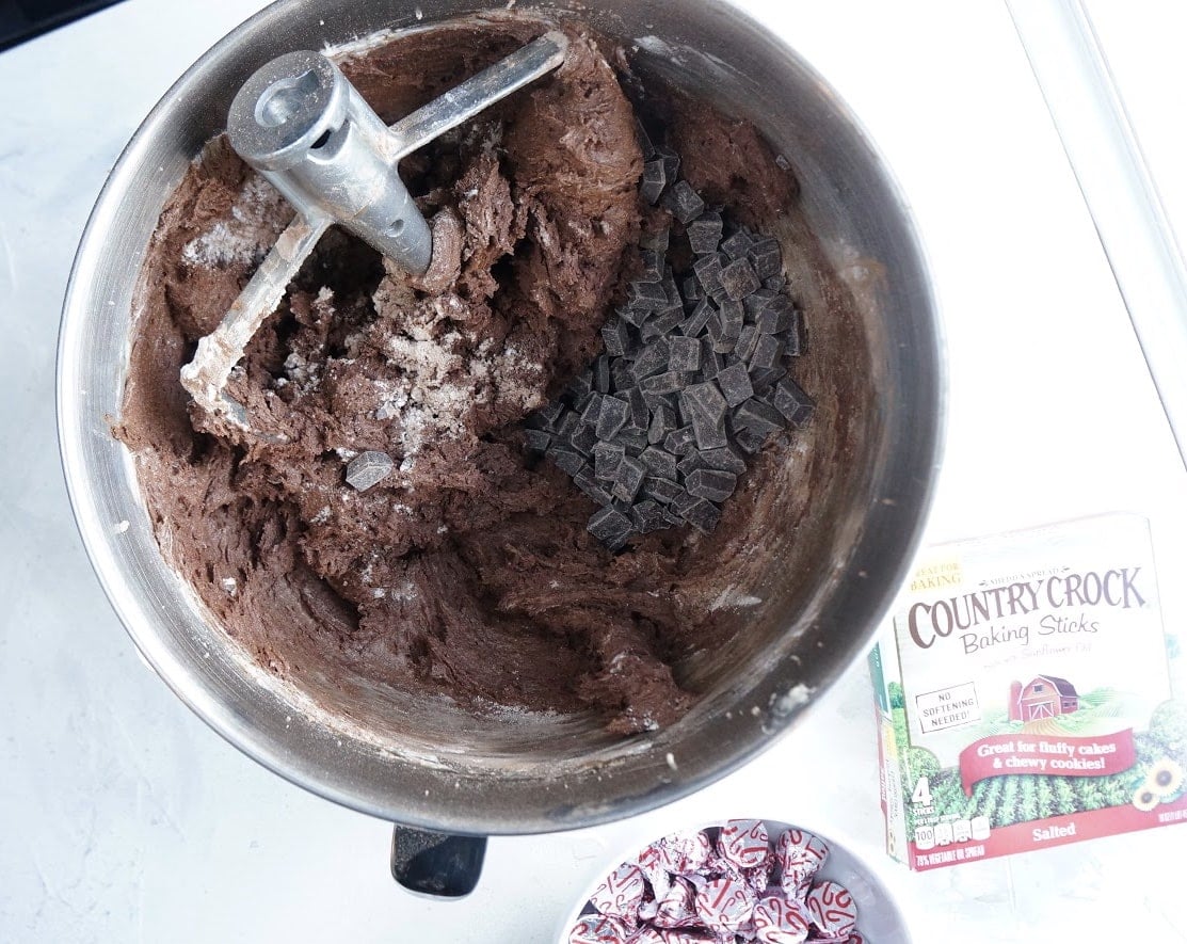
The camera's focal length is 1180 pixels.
Input: Estimate depth: the chocolate cookie dough.
[A] 17.0 centimetres [B] 35.8 centimetres [C] 75.6 centimetres [D] 159.3 centimetres
Output: [B] 35.8 centimetres
Input: Looking at this photo, is point (276,107) farther from the camera than the red and white candy wrapper at (799,860)?
[A] No [B] Yes
Output: [A] No
Input: Need depth of point (705,718) from the camera.
[A] 69.4 centimetres [B] 6.9 centimetres [C] 14.8 centimetres [D] 32.1 centimetres
Output: [D] 32.1 centimetres
Input: What's the range from the camera to point (836,408)?
[A] 3.3 centimetres [B] 33.7 centimetres [C] 7.1 centimetres [D] 15.5 centimetres
Output: [B] 33.7 centimetres
Input: Report the depth value at point (1044,43).
[A] 41.6 centimetres [B] 25.7 centimetres
Output: [A] 41.6 centimetres
